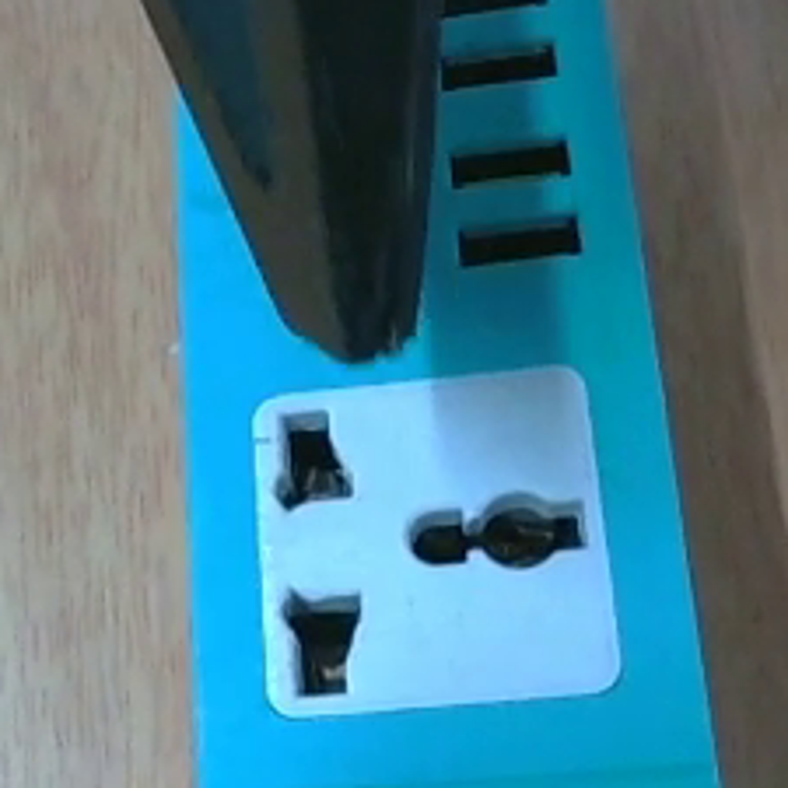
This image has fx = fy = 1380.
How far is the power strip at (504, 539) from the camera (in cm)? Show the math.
Physical span ≈ 4.8 cm
Endpoints: (195, 583), (680, 515)
Span in pixels = √((680 − 195)² + (583 − 515)²) = 490 px
Distance from the camera = focal length × physical span ÷ span in pixels = 1380 × 4.8 ÷ 490 = 13.5 cm
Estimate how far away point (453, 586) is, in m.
0.134
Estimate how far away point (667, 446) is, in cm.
13.6
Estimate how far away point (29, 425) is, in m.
0.180
